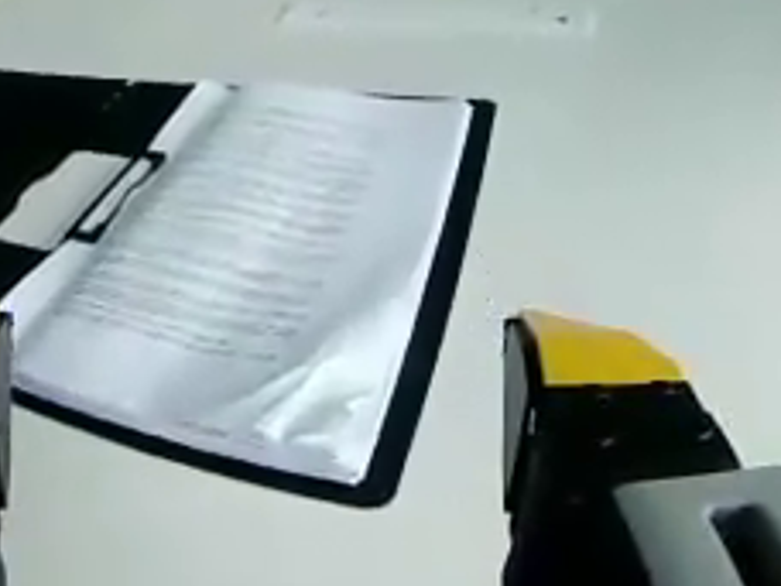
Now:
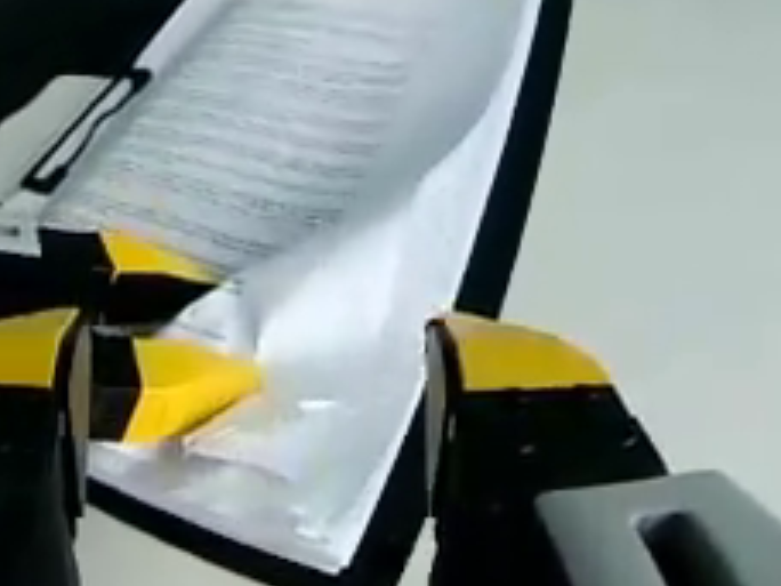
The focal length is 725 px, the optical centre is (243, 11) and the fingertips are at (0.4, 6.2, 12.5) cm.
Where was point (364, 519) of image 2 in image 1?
[372, 443]
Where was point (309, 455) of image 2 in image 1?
[325, 406]
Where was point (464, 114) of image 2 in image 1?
[415, 202]
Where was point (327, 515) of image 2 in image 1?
[342, 440]
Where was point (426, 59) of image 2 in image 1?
[386, 158]
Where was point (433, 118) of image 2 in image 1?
[392, 200]
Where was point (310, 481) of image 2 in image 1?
[324, 421]
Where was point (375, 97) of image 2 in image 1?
[347, 183]
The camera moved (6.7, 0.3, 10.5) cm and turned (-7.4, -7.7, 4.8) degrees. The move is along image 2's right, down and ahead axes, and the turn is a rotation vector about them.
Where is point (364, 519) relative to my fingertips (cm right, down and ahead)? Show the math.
Match in image 1: (372, 443)
Lens distortion: large, but it has little effect on this depth
With the camera's turn undone = (372, 443) rotated by (7.4, 7.7, -4.8) degrees = (495, 322)
Disparity in y = 322 - 519 = -197 px
Pixels from centre = 322 - 11 = 311 px
Depth = (focal length * move down - pixels from centre * move ahead) / disparity = (725 * 0.3 - 311 * 10.5) / (-197) = (217.5 - 3265.5) / (-197) = -3048 / (-197) = 15.5 cm
Right of the camera: about 3.2 cm
Down from the camera: about 13.4 cm
Offset = (right, down, depth) - fingertips = (3.2, 13.4, 15.5) - (0.4, 6.2, 12.5) = (2.8, 7.2, 3.0) cm
Between the fingers? no
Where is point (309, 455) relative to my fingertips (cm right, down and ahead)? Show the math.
Match in image 1: (325, 406)
Lens distortion: large, but it has little effect on this depth
With the camera's turn undone = (325, 406) rotated by (7.4, 7.7, -4.8) degrees = (446, 289)
Disparity in y = 289 - 455 = -166 px
Pixels from centre = 289 - 11 = 278 px
Depth = (focal length * move down - pixels from centre * move ahead) / disparity = (725 * 0.3 - 278 * 10.5) / (-166) = (217.5 - 2919) / (-166) = -2701.5 / (-166) = 16.3 cm
Right of the camera: about 1.7 cm
Down from the camera: about 11.6 cm
Offset = (right, down, depth) - fingertips = (1.7, 11.6, 16.3) - (0.4, 6.2, 12.5) = (1.3, 5.4, 3.8) cm
Between the fingers? no
